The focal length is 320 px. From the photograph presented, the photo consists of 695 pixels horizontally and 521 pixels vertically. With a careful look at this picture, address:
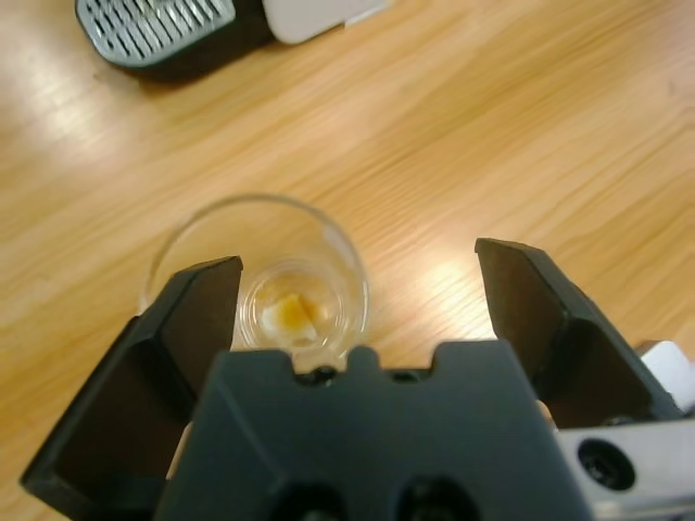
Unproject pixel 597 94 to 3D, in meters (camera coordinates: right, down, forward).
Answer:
(0.161, -0.124, 0.210)

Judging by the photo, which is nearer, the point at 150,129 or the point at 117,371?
the point at 117,371

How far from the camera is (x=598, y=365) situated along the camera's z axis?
7.0 centimetres

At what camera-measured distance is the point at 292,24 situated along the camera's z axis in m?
0.187

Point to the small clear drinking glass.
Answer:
[257, 275]

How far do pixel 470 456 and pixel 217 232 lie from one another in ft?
0.595

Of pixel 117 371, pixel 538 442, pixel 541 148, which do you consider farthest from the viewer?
pixel 541 148

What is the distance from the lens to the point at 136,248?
185 mm

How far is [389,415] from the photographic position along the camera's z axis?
48 mm

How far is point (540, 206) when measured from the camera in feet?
0.650

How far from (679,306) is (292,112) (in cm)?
26.7

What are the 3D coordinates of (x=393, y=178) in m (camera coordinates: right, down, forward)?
(0.024, -0.063, 0.197)

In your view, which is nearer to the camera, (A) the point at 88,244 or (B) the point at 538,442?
(B) the point at 538,442

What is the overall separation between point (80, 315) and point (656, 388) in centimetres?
24.2

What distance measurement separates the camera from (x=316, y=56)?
0.205m

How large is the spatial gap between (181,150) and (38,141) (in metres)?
0.090

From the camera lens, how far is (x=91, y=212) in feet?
0.613

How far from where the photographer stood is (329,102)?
20.1 cm
